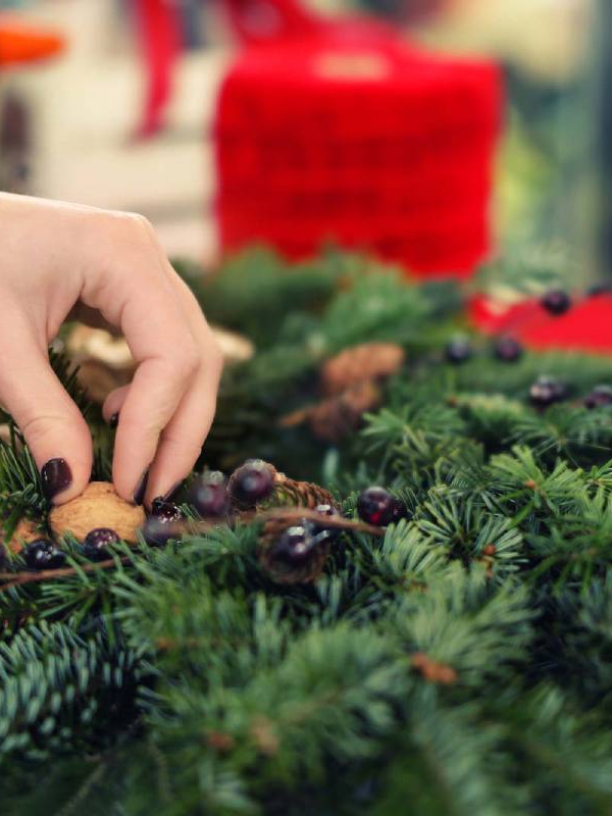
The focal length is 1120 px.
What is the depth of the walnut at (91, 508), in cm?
38.3
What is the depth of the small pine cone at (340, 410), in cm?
53.5
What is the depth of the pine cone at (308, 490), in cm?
39.5
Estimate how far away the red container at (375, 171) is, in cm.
90.7
